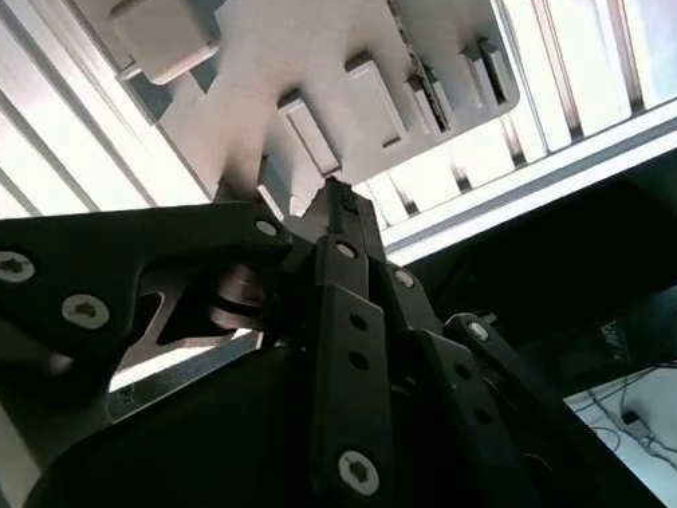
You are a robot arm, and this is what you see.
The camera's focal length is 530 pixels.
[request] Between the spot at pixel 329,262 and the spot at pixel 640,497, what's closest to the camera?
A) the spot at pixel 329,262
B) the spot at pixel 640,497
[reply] B
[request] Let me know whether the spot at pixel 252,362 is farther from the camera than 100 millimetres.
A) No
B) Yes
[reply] A
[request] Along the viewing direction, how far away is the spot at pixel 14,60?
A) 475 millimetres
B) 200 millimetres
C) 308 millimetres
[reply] C
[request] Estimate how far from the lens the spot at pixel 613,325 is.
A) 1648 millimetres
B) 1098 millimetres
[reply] B
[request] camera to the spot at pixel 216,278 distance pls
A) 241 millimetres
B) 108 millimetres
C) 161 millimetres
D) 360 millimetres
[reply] B
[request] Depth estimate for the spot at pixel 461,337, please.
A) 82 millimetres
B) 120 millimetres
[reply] B
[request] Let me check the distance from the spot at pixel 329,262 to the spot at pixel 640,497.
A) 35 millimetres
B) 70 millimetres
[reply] B
